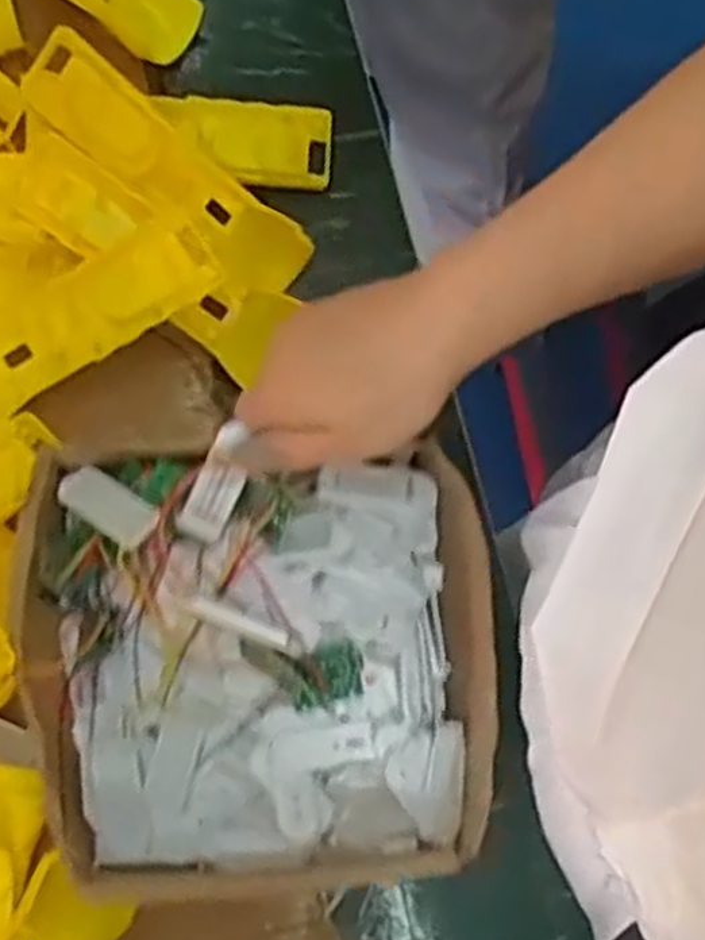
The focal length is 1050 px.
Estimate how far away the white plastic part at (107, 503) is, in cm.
47.8
